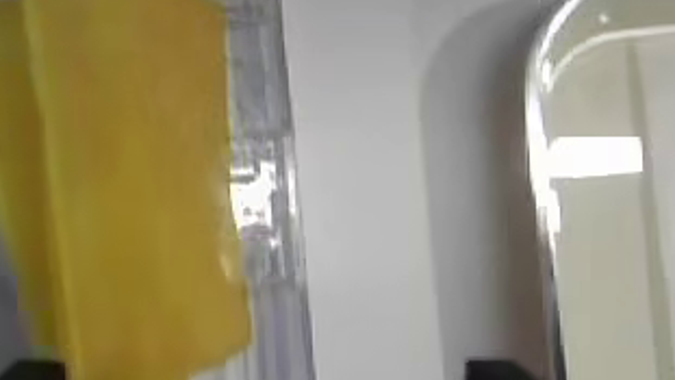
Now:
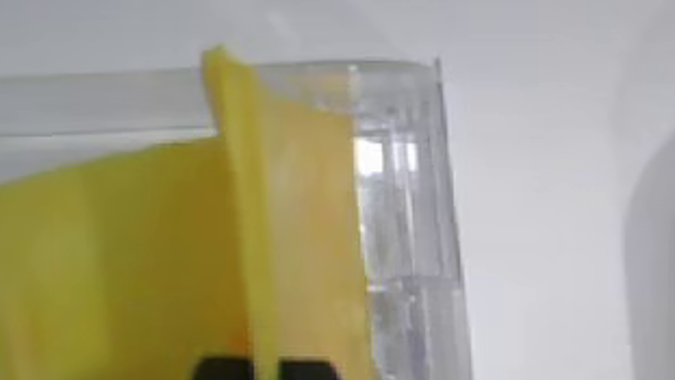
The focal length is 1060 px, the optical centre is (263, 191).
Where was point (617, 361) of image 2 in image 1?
[414, 196]
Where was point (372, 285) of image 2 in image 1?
[234, 144]
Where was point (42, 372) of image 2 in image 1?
out of view
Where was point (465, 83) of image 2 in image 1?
out of view
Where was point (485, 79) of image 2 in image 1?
out of view
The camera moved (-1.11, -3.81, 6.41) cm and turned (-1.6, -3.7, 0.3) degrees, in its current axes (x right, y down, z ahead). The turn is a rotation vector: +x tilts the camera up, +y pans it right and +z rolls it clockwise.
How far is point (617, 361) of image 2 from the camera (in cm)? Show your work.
In image 1: (414, 196)
Lens distortion: small
With the camera's turn undone = (414, 196) rotated by (1.6, 3.7, -0.3) degrees = (485, 165)
Disparity in y = 165 - 361 = -196 px
Pixels from centre = 165 - 191 = -26 px
Depth = (focal length × move down - pixels from centre × move ahead) / disparity = (1060 × (-3.81) - (-26) × 6.41) / (-196) = (-4038.6 - (-166.66)) / (-196) = -3871.94 / (-196) = 19.8 cm
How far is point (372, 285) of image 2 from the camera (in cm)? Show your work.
In image 1: (234, 144)
Lens distortion: small
With the camera's turn undone = (234, 144) rotated by (1.6, 3.7, -0.3) degrees = (302, 114)
Disparity in y = 114 - 285 = -171 px
Pixels from centre = 114 - 191 = -77 px
Depth = (focal length × move down - pixels from centre × move ahead) / disparity = (1060 × (-3.81) - (-77) × 6.41) / (-171) = (-4038.6 - (-493.57)) / (-171) = -3545.03 / (-171) = 20.7 cm
